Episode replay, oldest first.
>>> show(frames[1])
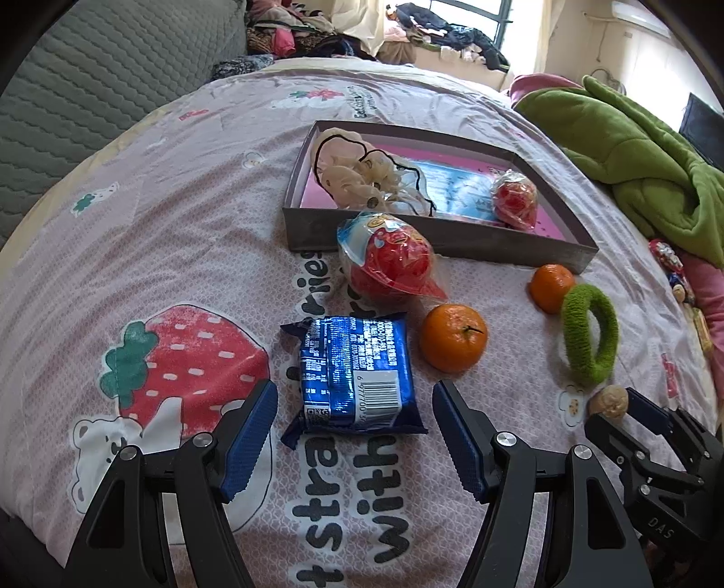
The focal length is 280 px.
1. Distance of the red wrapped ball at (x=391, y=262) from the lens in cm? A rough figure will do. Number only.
14
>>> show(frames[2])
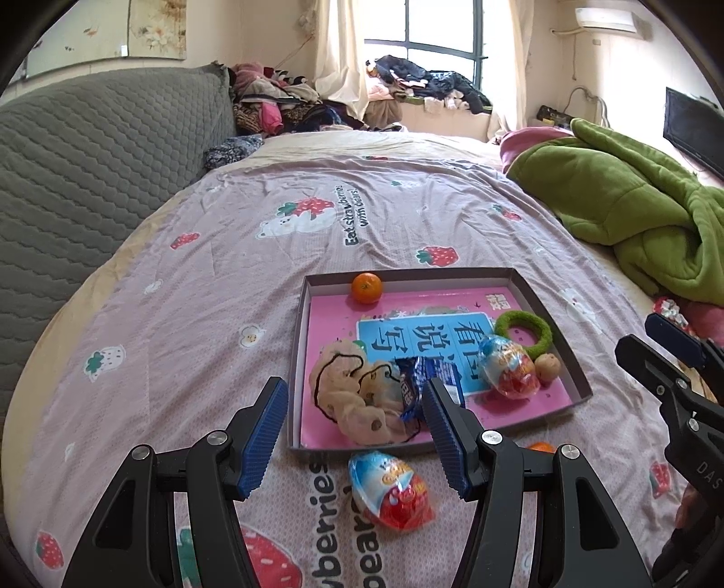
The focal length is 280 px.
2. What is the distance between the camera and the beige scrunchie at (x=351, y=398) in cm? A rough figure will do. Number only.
20
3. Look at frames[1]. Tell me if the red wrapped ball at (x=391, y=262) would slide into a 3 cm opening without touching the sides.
no
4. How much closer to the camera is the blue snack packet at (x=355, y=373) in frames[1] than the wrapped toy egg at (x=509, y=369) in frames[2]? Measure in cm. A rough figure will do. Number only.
10
